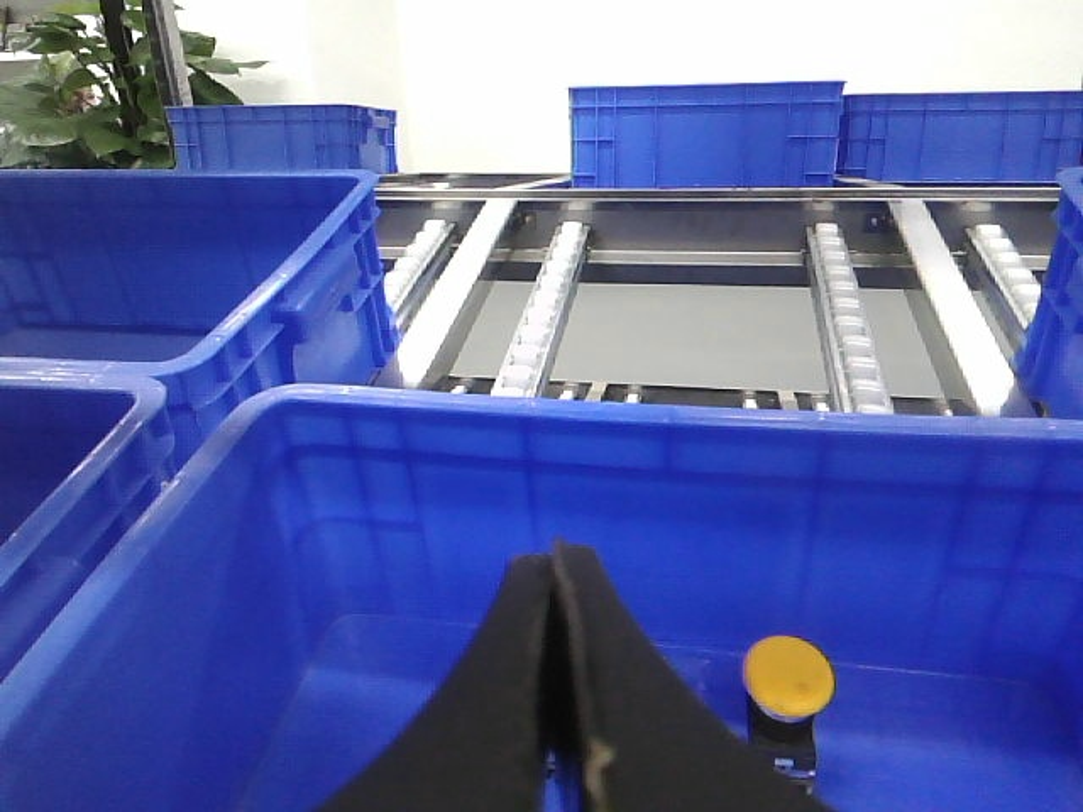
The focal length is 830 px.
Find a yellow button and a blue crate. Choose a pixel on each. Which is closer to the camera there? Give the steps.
Yellow button: at (787, 672), depth: about 36.9 cm
Blue crate: at (694, 134), depth: about 138.4 cm
Depths: 36.9 < 138.4
Answer: yellow button
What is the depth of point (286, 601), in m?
0.457
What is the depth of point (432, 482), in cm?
43.8
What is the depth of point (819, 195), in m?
1.026
